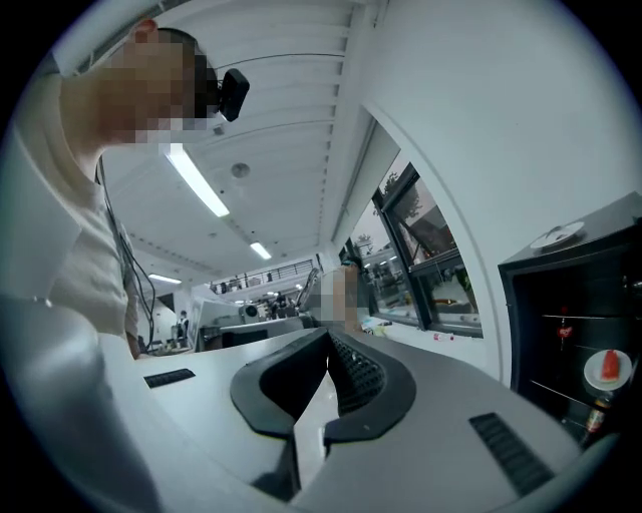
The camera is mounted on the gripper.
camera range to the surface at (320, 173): 7.3 ft
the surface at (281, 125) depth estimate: 4.3 ft
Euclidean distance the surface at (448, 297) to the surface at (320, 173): 7.8 ft
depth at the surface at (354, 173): 6.4 ft
